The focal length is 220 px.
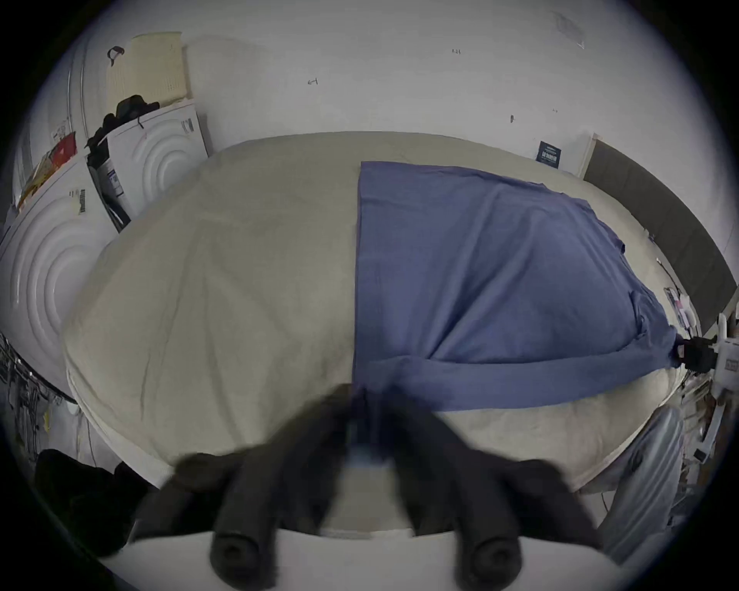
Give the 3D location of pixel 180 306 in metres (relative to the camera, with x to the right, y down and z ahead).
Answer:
(-0.209, 0.011, 0.181)

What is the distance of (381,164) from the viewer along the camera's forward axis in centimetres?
38.8

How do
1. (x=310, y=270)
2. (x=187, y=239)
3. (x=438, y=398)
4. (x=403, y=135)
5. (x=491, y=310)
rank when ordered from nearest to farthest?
(x=438, y=398) < (x=491, y=310) < (x=310, y=270) < (x=187, y=239) < (x=403, y=135)

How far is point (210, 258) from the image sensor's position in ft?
0.738

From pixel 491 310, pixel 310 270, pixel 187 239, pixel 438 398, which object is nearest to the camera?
pixel 438 398

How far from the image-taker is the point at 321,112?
0.765 m

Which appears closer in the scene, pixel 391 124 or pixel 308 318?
pixel 308 318

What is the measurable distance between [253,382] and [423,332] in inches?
5.50

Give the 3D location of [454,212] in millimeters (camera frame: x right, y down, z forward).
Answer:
(117, -116, 274)

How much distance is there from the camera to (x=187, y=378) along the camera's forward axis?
138 millimetres

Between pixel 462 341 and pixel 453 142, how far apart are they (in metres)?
0.908

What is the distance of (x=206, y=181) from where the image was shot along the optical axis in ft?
1.398

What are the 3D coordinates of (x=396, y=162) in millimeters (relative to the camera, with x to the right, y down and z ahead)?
(55, -284, 404)

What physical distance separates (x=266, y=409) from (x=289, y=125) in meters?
1.184

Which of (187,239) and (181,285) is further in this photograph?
(187,239)

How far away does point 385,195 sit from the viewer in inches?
11.92

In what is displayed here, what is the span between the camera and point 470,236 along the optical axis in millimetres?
238

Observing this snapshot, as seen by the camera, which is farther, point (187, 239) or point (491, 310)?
point (187, 239)

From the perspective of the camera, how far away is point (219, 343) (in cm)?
16.0

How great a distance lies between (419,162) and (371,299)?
0.411 meters

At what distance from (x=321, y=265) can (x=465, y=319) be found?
0.479 feet

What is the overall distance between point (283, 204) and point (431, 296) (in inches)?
10.17

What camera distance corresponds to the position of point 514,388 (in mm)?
137
